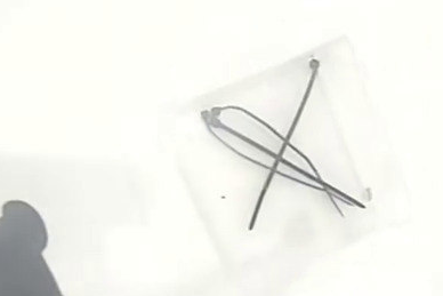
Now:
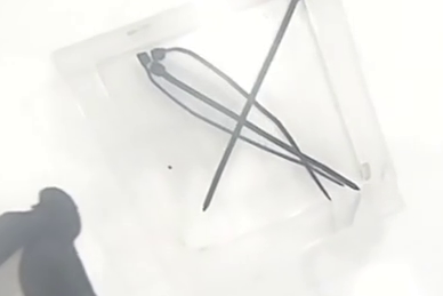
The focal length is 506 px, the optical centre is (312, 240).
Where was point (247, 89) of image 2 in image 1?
[283, 134]
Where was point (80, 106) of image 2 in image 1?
[156, 152]
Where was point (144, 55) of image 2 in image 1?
[206, 112]
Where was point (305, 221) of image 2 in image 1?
[326, 235]
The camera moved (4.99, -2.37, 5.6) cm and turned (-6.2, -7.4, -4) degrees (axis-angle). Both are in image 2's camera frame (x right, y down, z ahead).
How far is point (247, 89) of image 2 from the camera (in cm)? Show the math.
In image 1: (283, 134)
Lens distortion: small
With the camera's turn undone = (283, 134) rotated by (6.2, 7.4, 4) degrees = (358, 75)
Disparity in x = 358 - 247 = 111 px
Pixels from centre = 358 - 312 = 46 px
Depth = (focal length × move right - pixels from centre × move ahead) / disparity = (506 × 4.99 - 46 × 5.6) / 111 = (2524.94 - 257.6) / 111 = 2267.34 / 111 = 20.4 cm
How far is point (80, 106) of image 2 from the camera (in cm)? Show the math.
In image 1: (156, 152)
Lens distortion: small
With the camera's turn undone = (156, 152) rotated by (6.2, 7.4, 4) degrees = (230, 89)
Disparity in x = 230 - 80 = 150 px
Pixels from centre = 230 - 312 = -82 px
Depth = (focal length × move right - pixels from centre × move ahead) / disparity = (506 × 4.99 - (-82) × 5.6) / 150 = (2524.94 - (-459.2)) / 150 = 2984.14 / 150 = 19.9 cm
